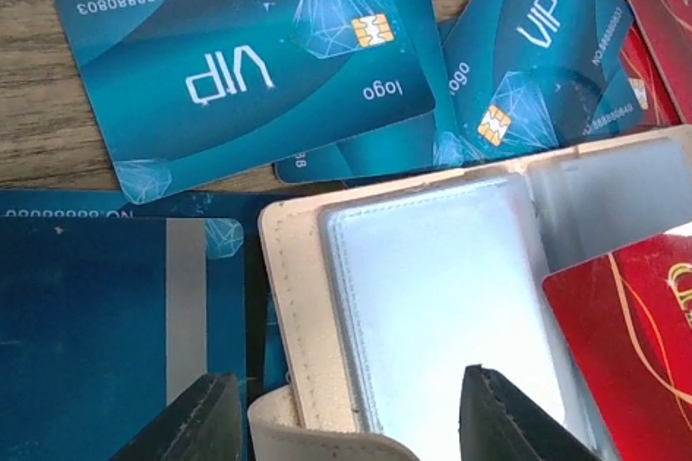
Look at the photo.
Q1. If someone wants the gripper to touch the red VIP card at (679, 319), which way, right or left, should they move it in the camera's view?
A1. Right

Q2. For someone looking through this camera's viewfinder, is the red VIP card at (679, 319) on their right or left?
A2. Right

